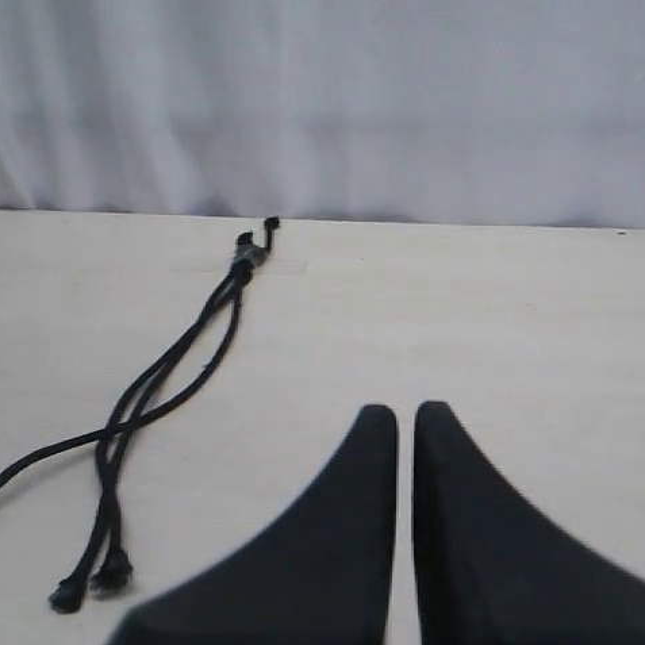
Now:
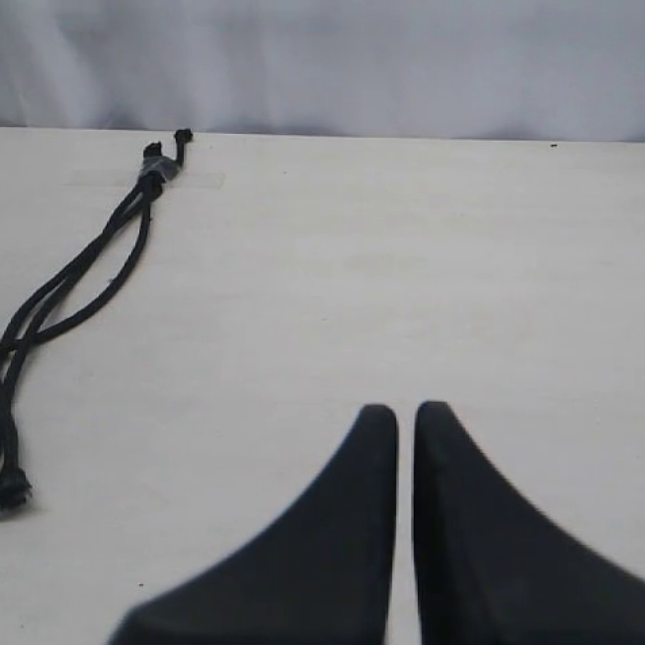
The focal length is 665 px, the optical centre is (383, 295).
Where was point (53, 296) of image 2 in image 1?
[154, 381]
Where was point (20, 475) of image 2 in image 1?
[123, 556]
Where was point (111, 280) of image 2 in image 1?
[205, 366]
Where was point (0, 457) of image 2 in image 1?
[106, 538]
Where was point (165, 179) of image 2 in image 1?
[254, 265]
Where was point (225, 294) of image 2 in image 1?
[305, 382]
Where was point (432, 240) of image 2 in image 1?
[500, 331]
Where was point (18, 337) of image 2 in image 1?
[123, 420]
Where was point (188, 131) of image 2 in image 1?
[276, 219]
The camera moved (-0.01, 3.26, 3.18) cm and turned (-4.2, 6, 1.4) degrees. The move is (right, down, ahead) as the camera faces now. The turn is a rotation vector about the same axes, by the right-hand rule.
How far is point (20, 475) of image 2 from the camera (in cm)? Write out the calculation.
Match in image 1: (123, 556)
Lens distortion: small
Corrected for the turn = (123, 556) rotated by (4.2, -6, -1.4) degrees = (53, 519)
Shift in y = 519 - 475 = 44 px
Pixels from centre = 519 - 295 = 224 px
Depth = (focal length × move down - pixels from centre × move ahead) / shift = (665 × 3.26 - 224 × 3.18) / 44 = (2167.9 - 712.32) / 44 = 1455.58 / 44 = 33.1 cm
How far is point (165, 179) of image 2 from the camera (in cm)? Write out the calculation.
Match in image 1: (254, 265)
Lens distortion: small
Corrected for the turn = (254, 265) rotated by (4.2, -6, -1.4) degrees = (178, 219)
Shift in y = 219 - 179 = 40 px
Pixels from centre = 219 - 295 = -76 px
Depth = (focal length × move down - pixels from centre × move ahead) / shift = (665 × 3.26 - (-76) × 3.18) / 40 = (2167.9 - (-241.68)) / 40 = 2409.58 / 40 = 60.2 cm
